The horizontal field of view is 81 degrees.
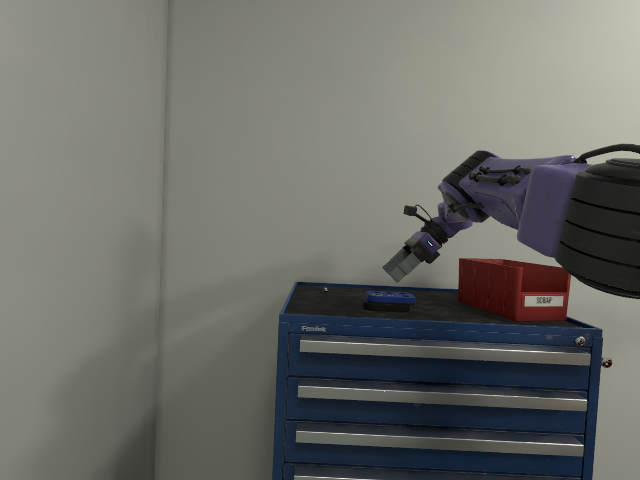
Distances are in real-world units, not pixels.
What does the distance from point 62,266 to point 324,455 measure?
0.683m

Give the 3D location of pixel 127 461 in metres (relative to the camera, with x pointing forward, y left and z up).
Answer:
(1.100, 0.568, -0.653)

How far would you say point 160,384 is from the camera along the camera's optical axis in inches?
50.41

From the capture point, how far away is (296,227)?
1255 millimetres

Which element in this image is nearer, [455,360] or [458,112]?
[455,360]

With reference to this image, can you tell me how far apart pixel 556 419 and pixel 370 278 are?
0.627 m

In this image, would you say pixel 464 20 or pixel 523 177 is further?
pixel 464 20

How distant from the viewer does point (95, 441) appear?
0.934 meters

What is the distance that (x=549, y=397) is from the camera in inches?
29.65

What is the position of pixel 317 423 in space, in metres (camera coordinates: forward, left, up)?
(0.790, 0.005, -0.389)

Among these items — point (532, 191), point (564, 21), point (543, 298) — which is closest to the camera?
point (532, 191)

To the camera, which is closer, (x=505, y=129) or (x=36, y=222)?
(x=36, y=222)

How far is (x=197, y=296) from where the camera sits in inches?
49.90

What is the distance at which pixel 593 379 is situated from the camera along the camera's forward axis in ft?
2.567

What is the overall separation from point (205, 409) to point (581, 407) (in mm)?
1090

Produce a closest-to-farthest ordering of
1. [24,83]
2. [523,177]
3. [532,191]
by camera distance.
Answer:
1. [532,191]
2. [523,177]
3. [24,83]

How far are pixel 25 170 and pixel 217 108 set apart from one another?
673mm

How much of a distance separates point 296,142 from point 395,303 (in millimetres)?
645

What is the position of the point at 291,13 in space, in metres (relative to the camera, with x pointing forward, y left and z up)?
(1.228, 0.094, 0.745)

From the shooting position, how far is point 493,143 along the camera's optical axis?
1.239 meters

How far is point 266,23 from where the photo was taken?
123.0cm

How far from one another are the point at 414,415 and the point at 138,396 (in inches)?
33.39

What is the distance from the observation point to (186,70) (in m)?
1.238
